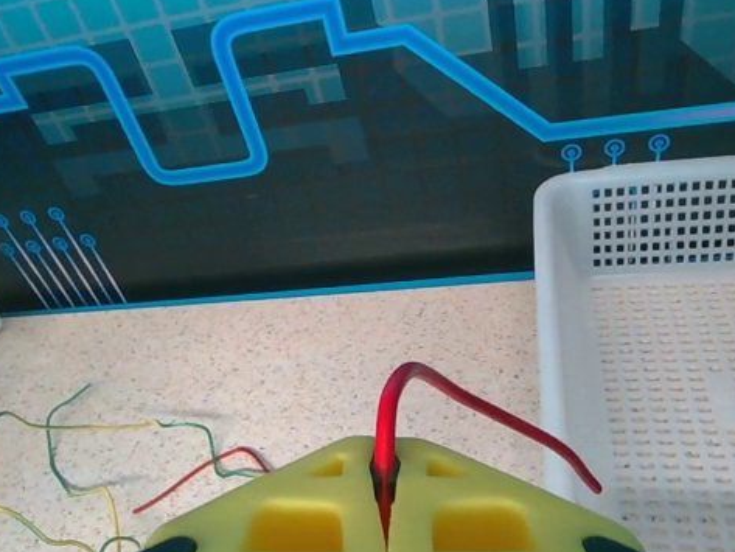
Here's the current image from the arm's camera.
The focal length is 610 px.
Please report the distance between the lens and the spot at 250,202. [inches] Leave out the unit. 24.3
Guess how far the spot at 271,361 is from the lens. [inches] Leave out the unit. 23.6
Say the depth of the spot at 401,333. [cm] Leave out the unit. 58.9
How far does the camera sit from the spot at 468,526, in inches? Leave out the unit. 2.9
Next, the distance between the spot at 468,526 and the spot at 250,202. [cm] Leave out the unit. 56.8
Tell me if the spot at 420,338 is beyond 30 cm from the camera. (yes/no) yes
